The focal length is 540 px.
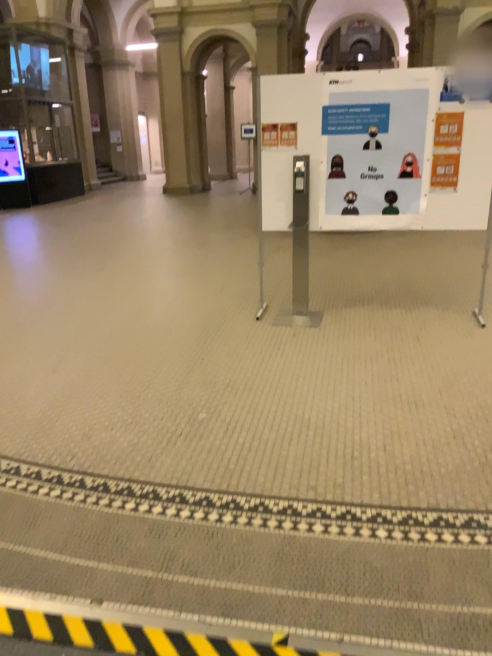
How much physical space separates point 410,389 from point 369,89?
2.32m

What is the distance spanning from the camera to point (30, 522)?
230 centimetres

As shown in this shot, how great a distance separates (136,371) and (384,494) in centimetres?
196

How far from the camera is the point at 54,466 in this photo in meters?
2.69

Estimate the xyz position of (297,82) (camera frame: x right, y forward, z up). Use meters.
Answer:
(0.40, 4.20, 1.85)

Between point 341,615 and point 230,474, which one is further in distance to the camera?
point 230,474

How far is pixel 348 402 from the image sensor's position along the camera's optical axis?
3254 millimetres

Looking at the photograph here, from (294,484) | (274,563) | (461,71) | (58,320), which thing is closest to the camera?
(274,563)

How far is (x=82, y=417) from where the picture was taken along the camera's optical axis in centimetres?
315

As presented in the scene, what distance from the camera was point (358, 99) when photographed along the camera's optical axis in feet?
13.7

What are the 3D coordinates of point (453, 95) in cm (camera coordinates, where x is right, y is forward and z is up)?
(156, 406, 169)

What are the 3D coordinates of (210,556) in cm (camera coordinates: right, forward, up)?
(-13, 209, -90)

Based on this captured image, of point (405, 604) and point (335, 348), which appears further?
point (335, 348)

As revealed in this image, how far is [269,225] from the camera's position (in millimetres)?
4527

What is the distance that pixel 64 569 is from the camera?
2.03 meters

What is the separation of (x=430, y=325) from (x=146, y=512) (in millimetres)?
3029

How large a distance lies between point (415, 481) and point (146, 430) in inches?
56.0

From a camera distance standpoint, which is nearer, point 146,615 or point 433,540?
point 146,615

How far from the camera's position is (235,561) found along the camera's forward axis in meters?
2.06

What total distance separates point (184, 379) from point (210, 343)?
0.62 meters

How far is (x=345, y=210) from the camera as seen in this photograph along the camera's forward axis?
4.44 m

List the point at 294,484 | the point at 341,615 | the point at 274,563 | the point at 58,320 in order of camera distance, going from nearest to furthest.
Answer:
the point at 341,615
the point at 274,563
the point at 294,484
the point at 58,320

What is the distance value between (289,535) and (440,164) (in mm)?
3175
